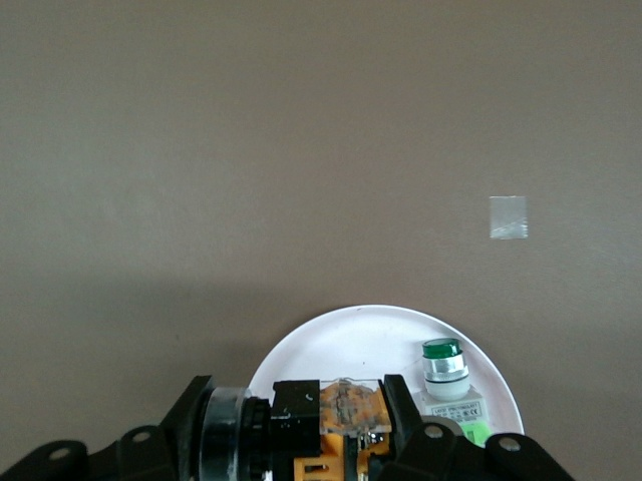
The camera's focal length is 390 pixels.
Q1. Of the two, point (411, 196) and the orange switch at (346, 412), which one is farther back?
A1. point (411, 196)

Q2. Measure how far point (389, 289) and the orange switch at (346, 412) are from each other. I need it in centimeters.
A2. 14.3 cm

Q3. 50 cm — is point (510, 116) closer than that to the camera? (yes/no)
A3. yes

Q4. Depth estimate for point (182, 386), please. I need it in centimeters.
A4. 28.4 cm

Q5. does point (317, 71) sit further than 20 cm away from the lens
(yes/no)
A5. yes

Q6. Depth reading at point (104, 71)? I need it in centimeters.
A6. 30.7 cm

